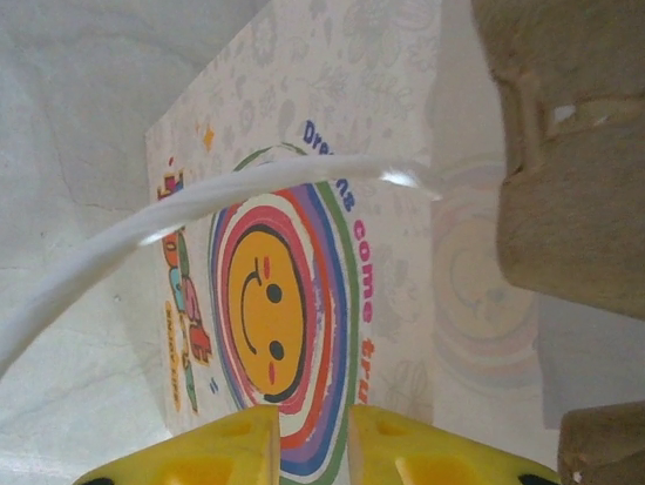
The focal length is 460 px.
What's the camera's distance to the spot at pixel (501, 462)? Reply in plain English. 6.6 cm, roughly.
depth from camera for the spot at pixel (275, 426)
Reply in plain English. Looks like 8.1 cm.
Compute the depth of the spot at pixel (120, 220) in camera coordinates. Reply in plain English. Estimated at 30.7 cm.
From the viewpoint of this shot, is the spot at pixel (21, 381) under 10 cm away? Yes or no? No
